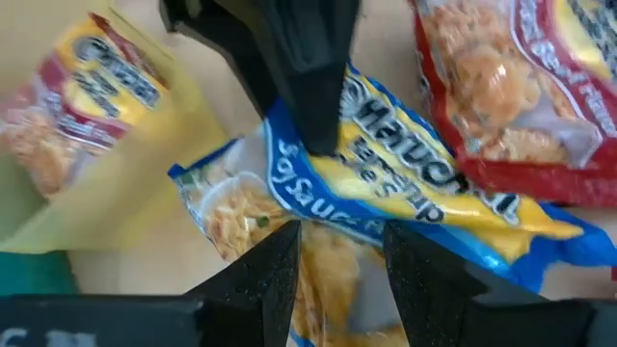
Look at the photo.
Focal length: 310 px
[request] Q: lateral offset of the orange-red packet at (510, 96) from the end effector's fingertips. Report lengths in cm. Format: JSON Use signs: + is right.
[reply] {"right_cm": 7.8}
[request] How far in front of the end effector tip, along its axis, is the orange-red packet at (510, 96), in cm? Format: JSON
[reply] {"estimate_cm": 4.5}
